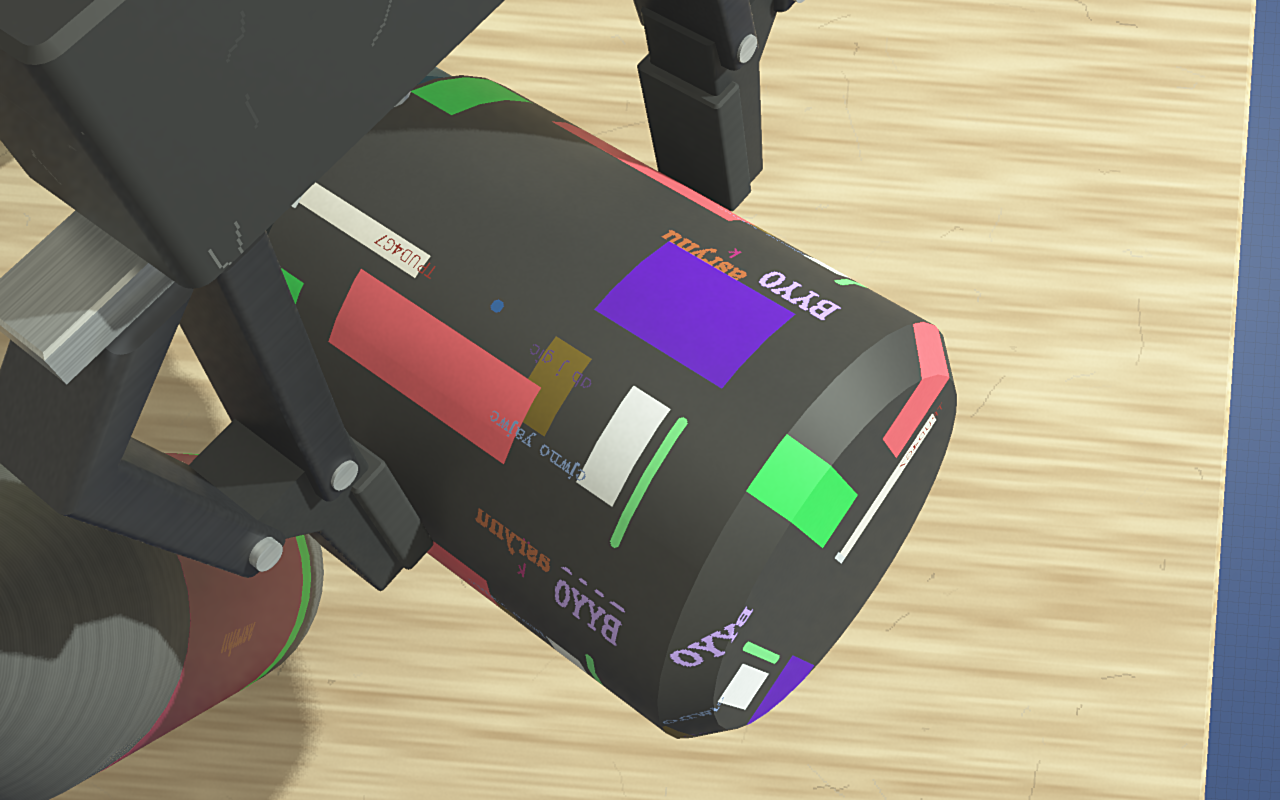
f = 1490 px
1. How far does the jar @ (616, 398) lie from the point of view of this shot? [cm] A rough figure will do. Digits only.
22
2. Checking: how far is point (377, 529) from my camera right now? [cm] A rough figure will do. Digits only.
23
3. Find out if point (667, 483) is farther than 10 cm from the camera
yes
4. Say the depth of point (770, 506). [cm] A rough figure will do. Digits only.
21
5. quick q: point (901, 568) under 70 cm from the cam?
yes
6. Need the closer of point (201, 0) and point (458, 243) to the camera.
point (201, 0)
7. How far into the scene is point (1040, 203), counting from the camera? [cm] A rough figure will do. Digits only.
38
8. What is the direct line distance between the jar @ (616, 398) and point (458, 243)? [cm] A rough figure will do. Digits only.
4
